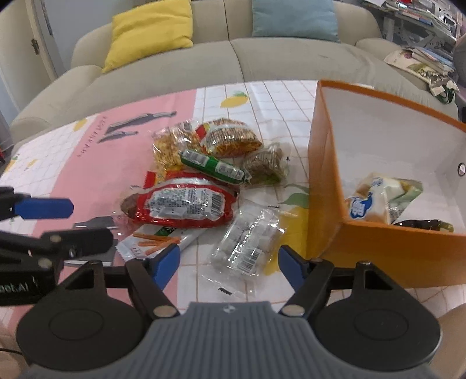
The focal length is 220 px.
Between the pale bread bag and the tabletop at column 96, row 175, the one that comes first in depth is the pale bread bag.
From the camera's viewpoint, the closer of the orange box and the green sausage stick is the orange box.
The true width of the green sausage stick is 2.1 centimeters.
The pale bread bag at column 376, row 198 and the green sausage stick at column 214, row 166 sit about 18.0 centimeters from each other.
